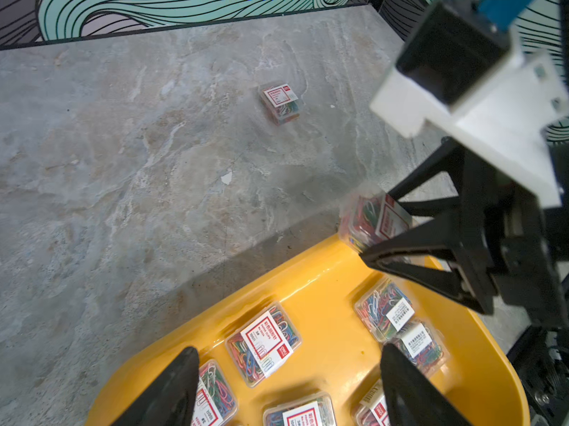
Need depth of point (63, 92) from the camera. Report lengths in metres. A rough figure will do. About 0.34 m
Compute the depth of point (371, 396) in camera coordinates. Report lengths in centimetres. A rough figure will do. About 24 cm
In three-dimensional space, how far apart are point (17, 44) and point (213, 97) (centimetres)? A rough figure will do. About 29 cm
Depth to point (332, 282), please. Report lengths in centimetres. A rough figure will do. About 30 cm
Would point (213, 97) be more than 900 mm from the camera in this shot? No
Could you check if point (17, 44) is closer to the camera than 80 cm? Yes
